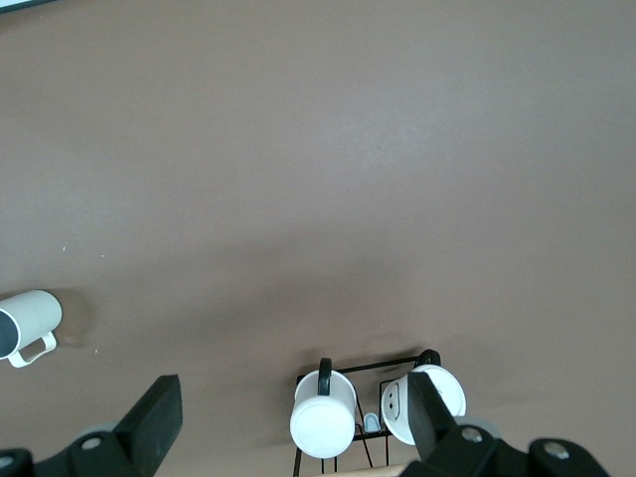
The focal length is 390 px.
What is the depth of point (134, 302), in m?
0.64
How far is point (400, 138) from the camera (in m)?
0.58
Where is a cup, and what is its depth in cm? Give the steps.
Pixel: (32, 313)
Edge pixels: (30, 291), (30, 364)
Apparent size = 364 - 291 = 73 px
Actual size ≈ 12.0 cm
Depth = focal length × actual size / apparent size = 390 × 12.0 / 73 = 64.1 cm
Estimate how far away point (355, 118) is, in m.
0.58
